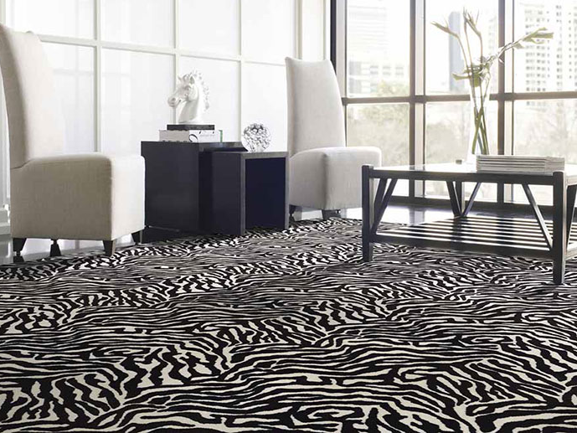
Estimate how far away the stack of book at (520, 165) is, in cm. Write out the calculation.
Edge pixels: (475, 163), (565, 165)
Real span ≈ 38.0 cm
Apparent span = √((565 − 475)² + (165 − 163)²) = 90 px
Focal length ≈ 730 px
Distance from the camera = focal length × real span ÷ apparent span = 730 × 38.0 ÷ 90 = 308.2 cm
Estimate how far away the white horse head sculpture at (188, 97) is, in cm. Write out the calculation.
Edge pixels: (190, 71), (190, 124)
Real span ≈ 34.0 cm
Apparent span = 124 − 71 = 53 px
Distance from the camera = focal length × real span ÷ apparent span = 730 × 34.0 ÷ 53 = 468.3 cm
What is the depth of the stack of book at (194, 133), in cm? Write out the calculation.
Edge pixels: (159, 132), (222, 133)
Real span ≈ 39.7 cm
Apparent span = √((222 − 159)² + (133 − 132)²) = 63 px
Distance from the camera = focal length × real span ÷ apparent span = 730 × 39.7 ÷ 63 = 460.0 cm
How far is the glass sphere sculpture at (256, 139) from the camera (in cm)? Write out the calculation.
Edge pixels: (256, 122), (256, 152)
Real span ≈ 19.3 cm
Apparent span = 152 − 122 = 30 px
Distance from the camera = focal length × real span ÷ apparent span = 730 × 19.3 ÷ 30 = 469.6 cm
